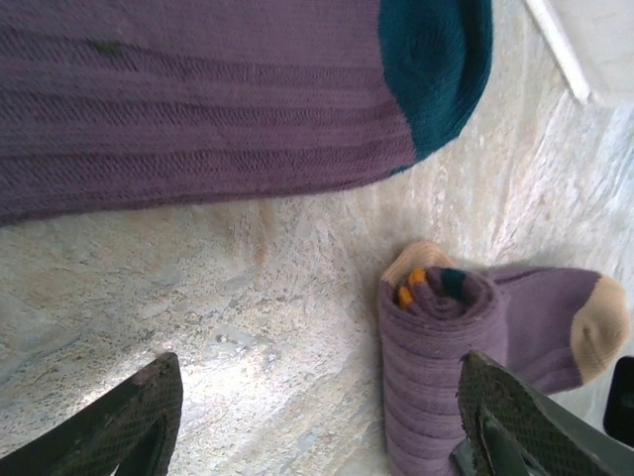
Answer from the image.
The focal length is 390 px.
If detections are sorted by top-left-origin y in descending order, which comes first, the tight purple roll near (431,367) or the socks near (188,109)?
the tight purple roll
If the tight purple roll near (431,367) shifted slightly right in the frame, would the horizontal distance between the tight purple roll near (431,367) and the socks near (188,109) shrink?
no
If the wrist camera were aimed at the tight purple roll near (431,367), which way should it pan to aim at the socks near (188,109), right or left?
left
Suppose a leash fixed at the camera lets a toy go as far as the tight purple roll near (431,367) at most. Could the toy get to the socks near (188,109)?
yes
